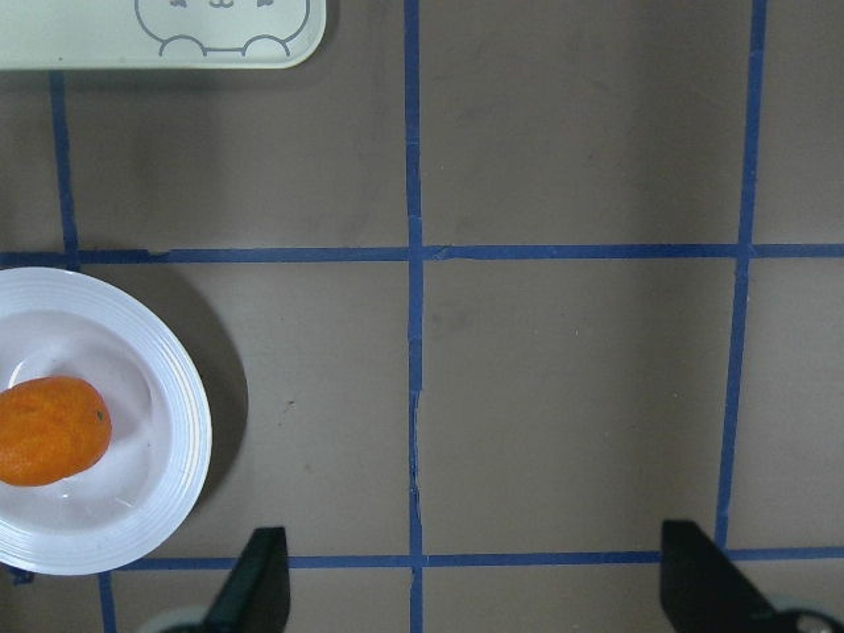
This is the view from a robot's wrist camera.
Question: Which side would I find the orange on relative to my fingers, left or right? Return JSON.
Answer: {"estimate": "left"}

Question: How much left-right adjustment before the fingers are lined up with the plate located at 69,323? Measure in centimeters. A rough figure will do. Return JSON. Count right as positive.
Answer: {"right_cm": -26}

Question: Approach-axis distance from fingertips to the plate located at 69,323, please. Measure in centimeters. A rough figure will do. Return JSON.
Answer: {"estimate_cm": 27}

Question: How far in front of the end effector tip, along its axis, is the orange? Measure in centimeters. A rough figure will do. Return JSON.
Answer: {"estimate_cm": 23}

